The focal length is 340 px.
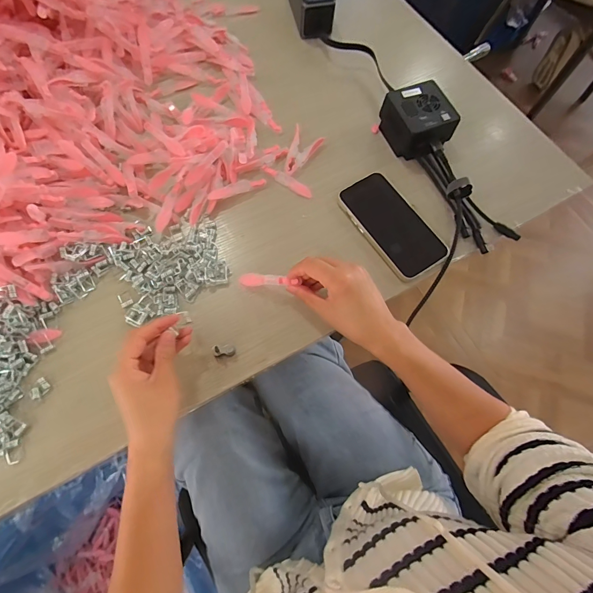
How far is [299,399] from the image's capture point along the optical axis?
41.8 cm

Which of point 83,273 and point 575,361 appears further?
point 575,361

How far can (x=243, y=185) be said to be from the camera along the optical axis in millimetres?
439

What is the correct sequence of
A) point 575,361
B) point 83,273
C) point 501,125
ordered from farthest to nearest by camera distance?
point 575,361 → point 501,125 → point 83,273

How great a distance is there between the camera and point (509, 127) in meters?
0.529

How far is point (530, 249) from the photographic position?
125.1cm

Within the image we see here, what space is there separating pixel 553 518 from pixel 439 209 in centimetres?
33.8

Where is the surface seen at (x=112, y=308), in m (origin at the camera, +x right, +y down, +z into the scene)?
(-0.215, 0.014, 0.383)

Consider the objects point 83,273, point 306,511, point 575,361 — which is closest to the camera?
point 83,273

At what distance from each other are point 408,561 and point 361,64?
23.72 inches

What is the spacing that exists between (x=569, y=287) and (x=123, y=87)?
1.443 metres

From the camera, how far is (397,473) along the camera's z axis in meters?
0.453

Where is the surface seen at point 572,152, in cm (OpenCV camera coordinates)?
(125.4, -65.6, 159.3)

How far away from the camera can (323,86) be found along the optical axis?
54.6 cm

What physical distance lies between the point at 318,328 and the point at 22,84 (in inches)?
19.42

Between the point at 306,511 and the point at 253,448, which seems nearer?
the point at 253,448

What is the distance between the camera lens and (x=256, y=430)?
1.411 feet

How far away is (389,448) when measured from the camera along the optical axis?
0.466 metres

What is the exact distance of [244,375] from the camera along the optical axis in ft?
1.214

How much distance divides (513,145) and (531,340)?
885 mm

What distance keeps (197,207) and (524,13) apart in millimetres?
1854

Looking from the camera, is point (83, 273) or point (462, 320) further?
point (462, 320)

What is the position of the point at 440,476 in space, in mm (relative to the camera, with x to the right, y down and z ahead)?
(216, 272, 509)
